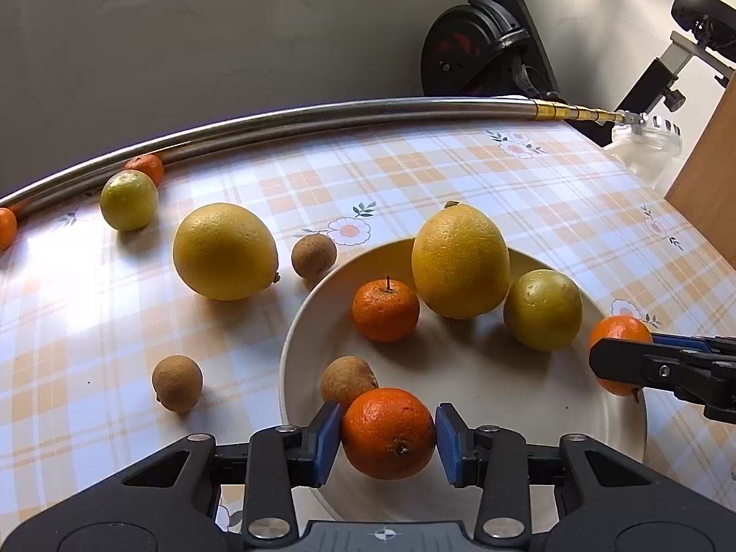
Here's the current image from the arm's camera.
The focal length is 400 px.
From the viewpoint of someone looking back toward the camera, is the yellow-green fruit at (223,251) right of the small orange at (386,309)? yes
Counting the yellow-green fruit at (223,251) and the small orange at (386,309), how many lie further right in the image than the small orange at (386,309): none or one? none
